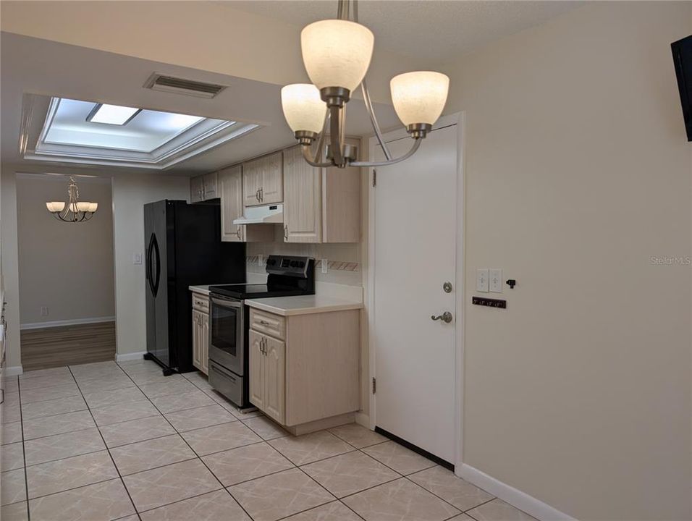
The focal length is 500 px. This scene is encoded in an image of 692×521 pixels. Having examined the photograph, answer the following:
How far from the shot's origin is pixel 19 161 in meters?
4.62

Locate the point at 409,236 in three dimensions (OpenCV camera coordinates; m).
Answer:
(0.40, -0.15, 3.10)

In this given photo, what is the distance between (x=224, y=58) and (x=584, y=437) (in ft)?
7.58

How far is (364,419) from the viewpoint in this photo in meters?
3.58

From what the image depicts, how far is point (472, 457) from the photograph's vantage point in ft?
8.95

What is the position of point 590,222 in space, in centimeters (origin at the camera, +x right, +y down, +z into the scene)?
(105, -16, 213)

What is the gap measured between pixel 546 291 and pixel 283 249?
2778mm

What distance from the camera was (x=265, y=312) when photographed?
11.5ft

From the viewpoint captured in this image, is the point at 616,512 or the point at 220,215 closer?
the point at 616,512

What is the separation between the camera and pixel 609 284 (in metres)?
2.07

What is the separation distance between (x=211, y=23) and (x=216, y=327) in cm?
267

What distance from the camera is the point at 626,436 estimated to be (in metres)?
2.03

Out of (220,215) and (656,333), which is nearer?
(656,333)

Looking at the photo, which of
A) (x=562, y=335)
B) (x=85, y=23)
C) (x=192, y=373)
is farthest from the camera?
(x=192, y=373)

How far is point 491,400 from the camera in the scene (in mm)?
2605

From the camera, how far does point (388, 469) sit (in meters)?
2.91

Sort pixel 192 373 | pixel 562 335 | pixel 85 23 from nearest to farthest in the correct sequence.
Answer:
1. pixel 85 23
2. pixel 562 335
3. pixel 192 373

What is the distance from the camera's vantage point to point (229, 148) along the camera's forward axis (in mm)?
3975

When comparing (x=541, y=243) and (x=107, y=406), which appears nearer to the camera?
(x=541, y=243)

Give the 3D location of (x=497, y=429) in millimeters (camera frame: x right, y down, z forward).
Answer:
(790, 880, 2578)

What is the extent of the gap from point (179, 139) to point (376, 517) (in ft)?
11.2

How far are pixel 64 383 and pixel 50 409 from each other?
0.73m

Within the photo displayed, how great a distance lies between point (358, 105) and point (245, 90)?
631mm
